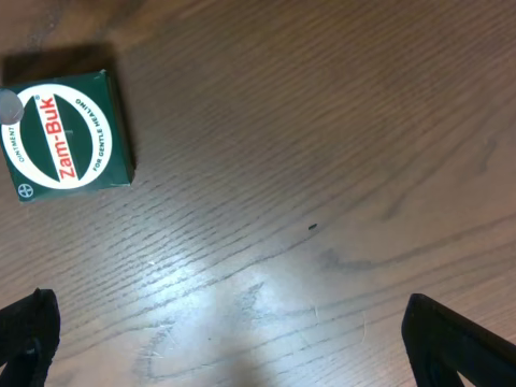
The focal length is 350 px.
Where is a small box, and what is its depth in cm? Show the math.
Location: (65, 145)
Edge pixels: (1, 145), (121, 125)
Size in pixels = sqrt((121 - 1)**2 + (145 - 125)**2) = 122 px
Real size ~ 6.2 cm
Distance from the camera = focal length * real size / size in pixels = 350 * 6.2 / 122 = 17.8 cm
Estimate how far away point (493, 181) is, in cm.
25.5
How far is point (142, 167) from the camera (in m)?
0.220
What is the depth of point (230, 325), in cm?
26.9
